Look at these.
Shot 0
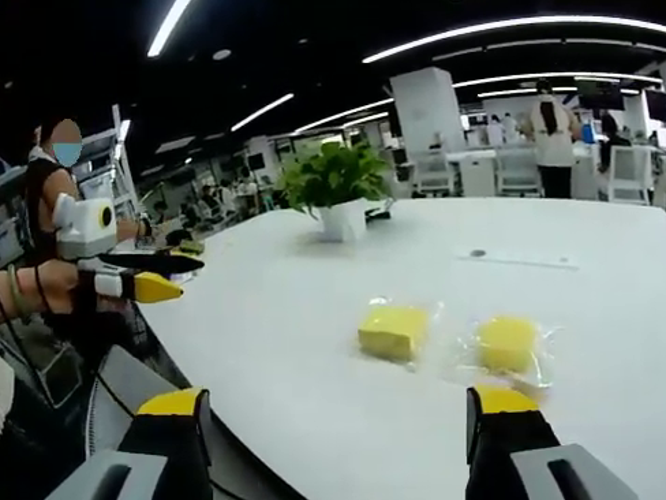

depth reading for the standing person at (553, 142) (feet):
6
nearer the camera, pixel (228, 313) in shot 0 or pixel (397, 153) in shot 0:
pixel (228, 313) in shot 0
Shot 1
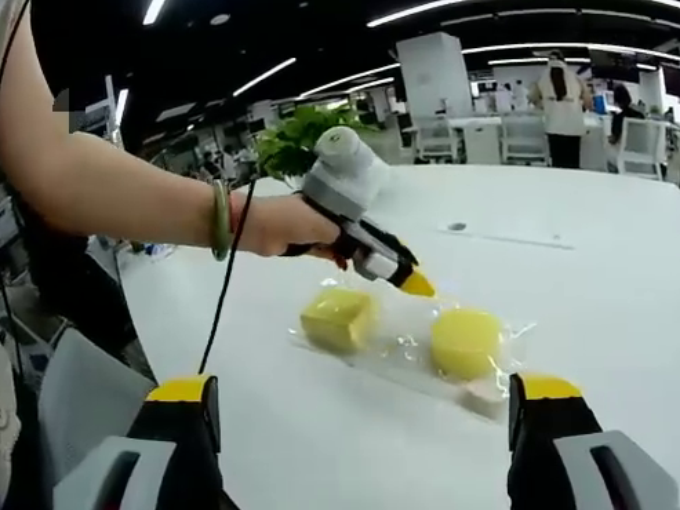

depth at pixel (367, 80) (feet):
16
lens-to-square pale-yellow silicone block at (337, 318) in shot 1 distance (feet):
1
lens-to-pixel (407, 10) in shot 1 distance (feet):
10
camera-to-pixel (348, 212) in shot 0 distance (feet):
3
